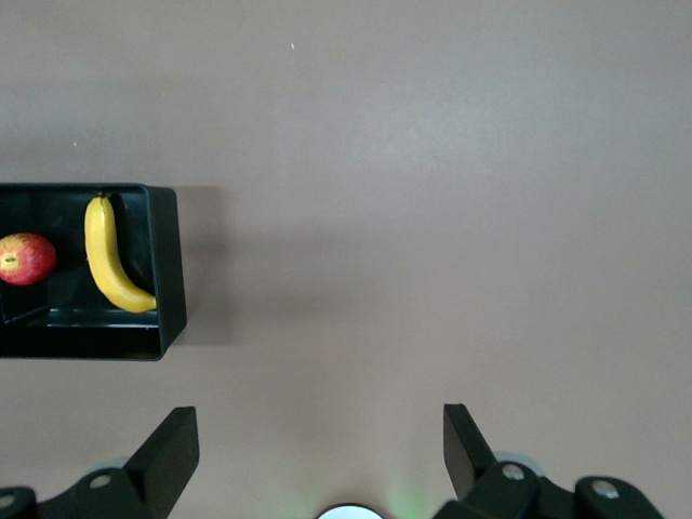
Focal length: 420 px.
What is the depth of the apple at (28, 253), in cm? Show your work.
Physical span ≈ 7.5 cm
Edge pixels: (28, 233), (28, 284)
Apparent span = 284 - 233 = 51 px
Distance from the camera = focal length × physical span / apparent span = 420 × 7.5 / 51 = 61.8 cm
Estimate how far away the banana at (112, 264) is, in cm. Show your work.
Physical span ≈ 16.5 cm
Edge pixels: (86, 208), (135, 312)
Apparent span = √((135 - 86)² + (312 - 208)²) = 115 px
Distance from the camera = focal length × physical span / apparent span = 420 × 16.5 / 115 = 60.3 cm
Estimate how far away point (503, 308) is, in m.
0.640
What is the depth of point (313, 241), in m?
0.633
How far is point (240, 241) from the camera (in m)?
0.638
